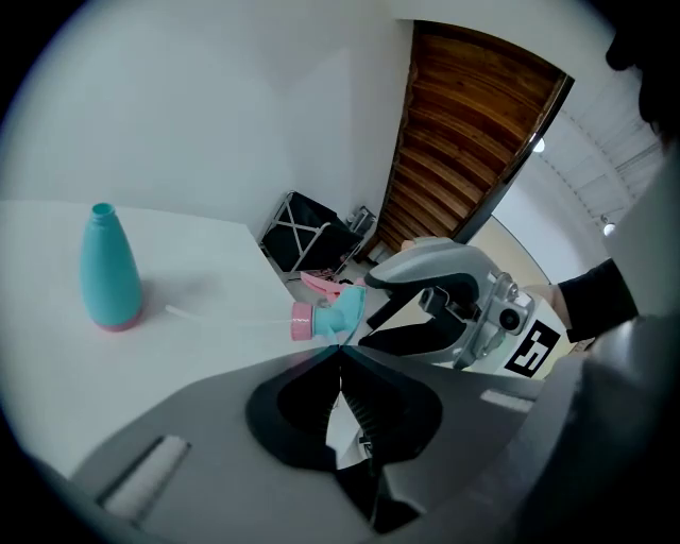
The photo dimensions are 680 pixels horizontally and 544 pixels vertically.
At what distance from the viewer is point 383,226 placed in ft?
10.337

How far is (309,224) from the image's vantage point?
123.3 cm

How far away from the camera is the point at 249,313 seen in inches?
10.50

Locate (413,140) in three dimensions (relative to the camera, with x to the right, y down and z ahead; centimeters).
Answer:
(86.9, -147.0, 148.0)

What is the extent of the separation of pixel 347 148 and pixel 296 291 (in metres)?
1.508

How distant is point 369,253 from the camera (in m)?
3.718

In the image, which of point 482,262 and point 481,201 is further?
point 481,201

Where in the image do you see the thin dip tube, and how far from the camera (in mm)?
(213, 317), 213 mm

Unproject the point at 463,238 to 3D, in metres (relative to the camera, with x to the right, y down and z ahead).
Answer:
(1.325, -0.301, 1.442)

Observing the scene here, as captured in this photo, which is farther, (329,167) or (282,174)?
(329,167)

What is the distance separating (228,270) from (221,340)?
0.160 metres

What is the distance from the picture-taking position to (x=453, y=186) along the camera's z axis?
57.99 inches

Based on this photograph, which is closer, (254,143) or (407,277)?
(407,277)

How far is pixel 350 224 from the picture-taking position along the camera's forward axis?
2294 millimetres

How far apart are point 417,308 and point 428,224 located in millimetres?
1462

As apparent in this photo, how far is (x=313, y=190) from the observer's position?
1.459m

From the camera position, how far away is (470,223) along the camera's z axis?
1.393 metres

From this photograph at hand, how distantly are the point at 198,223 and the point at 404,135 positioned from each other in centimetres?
218.2
